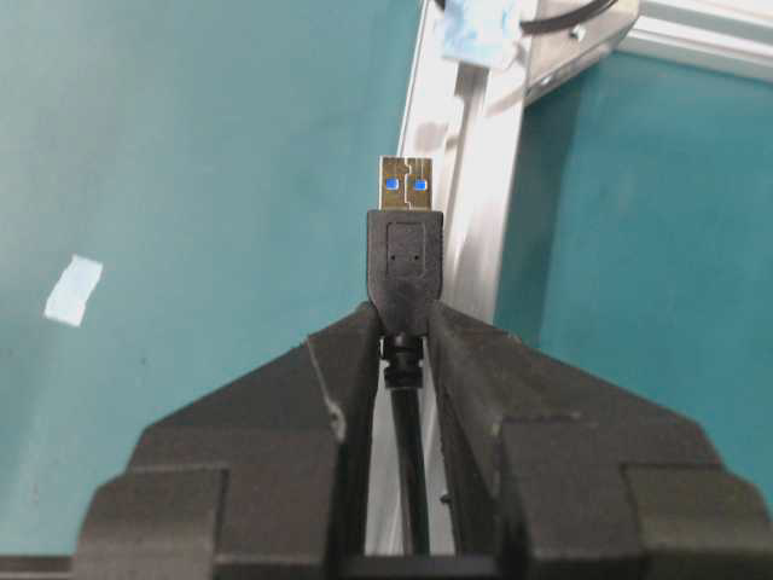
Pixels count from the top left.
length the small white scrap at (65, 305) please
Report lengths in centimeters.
1.8 cm
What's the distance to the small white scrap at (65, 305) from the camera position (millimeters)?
210 mm
